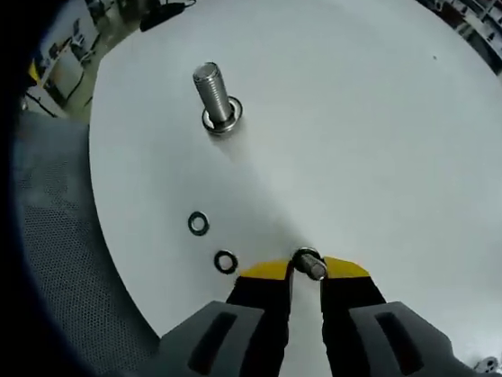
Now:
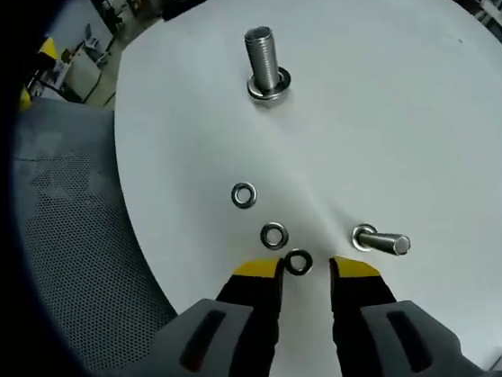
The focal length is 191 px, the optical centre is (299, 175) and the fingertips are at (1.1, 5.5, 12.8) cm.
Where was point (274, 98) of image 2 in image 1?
[227, 130]
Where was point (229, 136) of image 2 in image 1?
[186, 165]
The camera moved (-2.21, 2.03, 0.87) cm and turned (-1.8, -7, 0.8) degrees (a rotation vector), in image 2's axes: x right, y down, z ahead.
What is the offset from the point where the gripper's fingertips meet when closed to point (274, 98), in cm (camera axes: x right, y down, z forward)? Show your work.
In image 1: (227, 130)
Lens distortion: too large to triangulate
Depth ≈ 14.1 cm
Right of the camera ≈ -1.9 cm
Down from the camera ≈ -6.0 cm
Offset = (right, down, depth) − fingertips = (-1.9, -6.0, 14.1) − (1.1, 5.5, 12.8) = (-3.0, -11.5, 1.3) cm
Is that point where the fingertips would close? no
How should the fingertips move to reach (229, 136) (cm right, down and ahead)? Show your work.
In image 1: (186, 165)
Lens distortion: too large to triangulate
Depth ≈ 14.7 cm
Right of the camera ≈ -5.7 cm
Down from the camera ≈ -3.2 cm
Offset = (right, down, depth) − fingertips = (-5.7, -3.2, 14.7) − (1.1, 5.5, 12.8) = (-6.8, -8.7, 1.9) cm
Is that point where the fingertips would close? no
